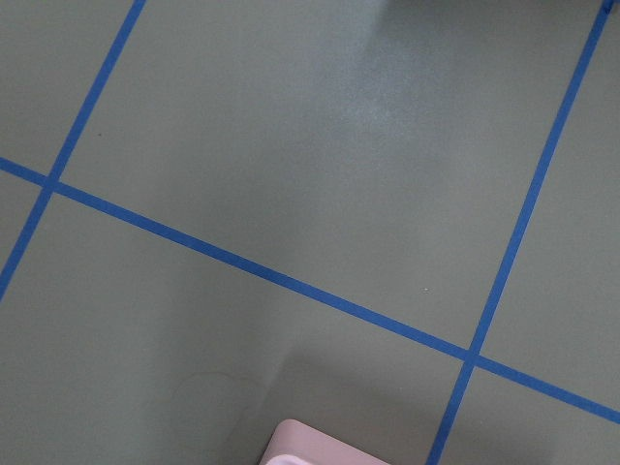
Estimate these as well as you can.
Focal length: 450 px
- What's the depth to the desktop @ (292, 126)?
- 406 mm
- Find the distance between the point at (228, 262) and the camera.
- 394 mm
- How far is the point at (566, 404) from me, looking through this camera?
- 397 mm
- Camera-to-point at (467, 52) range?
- 418 mm
